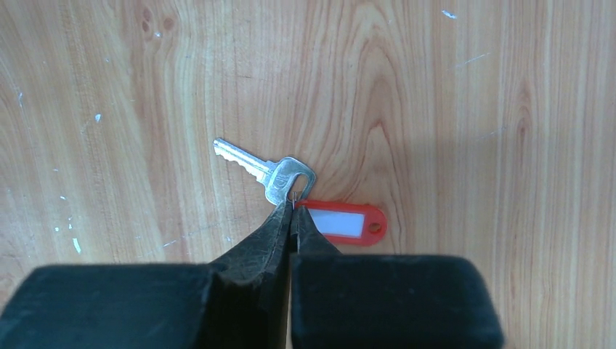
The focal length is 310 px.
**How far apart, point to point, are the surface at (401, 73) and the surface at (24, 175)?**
Just about 19.8 cm.

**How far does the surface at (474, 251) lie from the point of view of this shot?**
Looks like 15.8 cm.

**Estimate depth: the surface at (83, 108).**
15.4 cm.

